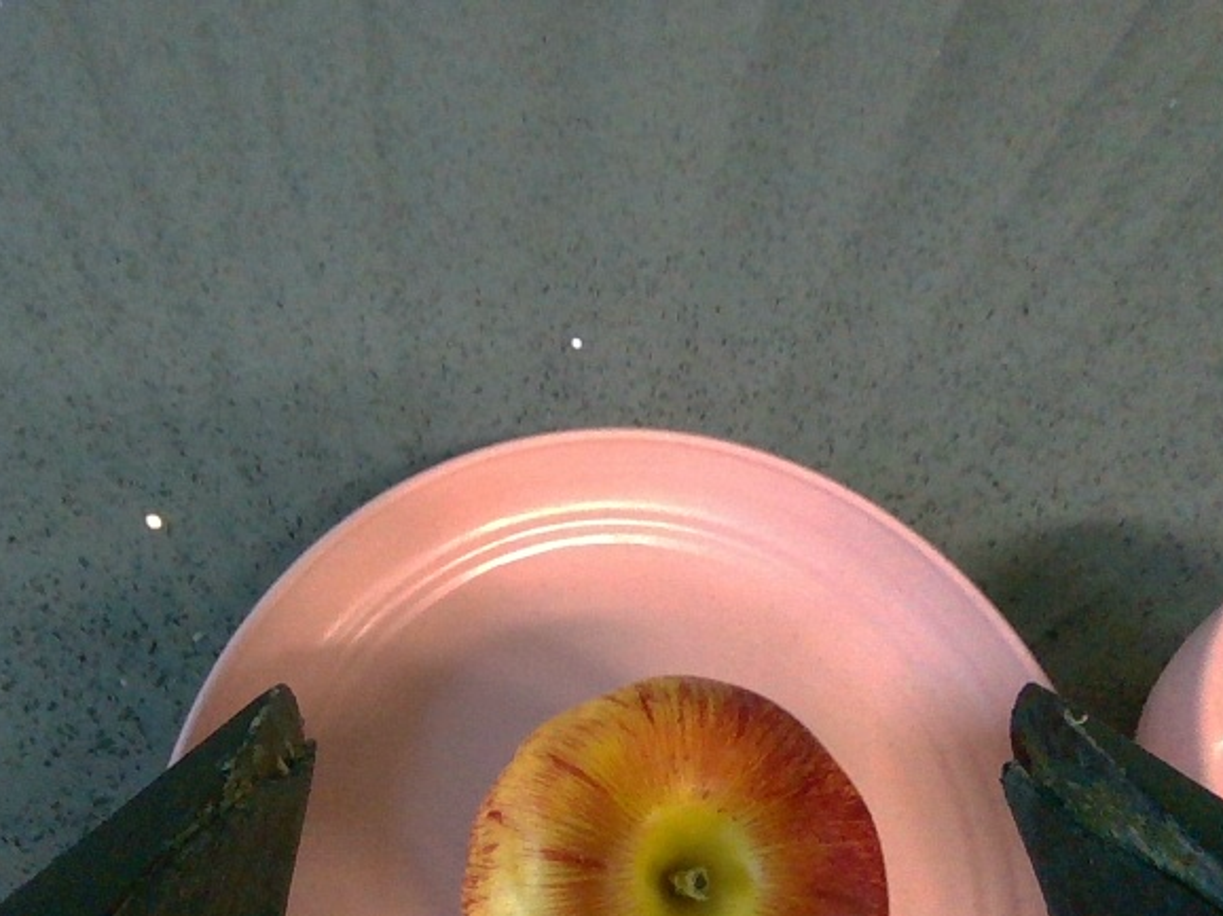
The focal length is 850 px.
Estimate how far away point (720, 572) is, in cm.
22.2
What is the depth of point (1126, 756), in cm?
8.4
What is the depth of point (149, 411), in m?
0.25
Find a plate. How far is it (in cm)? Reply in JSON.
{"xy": [551, 570], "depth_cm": 21.8}
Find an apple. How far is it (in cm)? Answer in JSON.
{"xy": [678, 851], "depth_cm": 13.2}
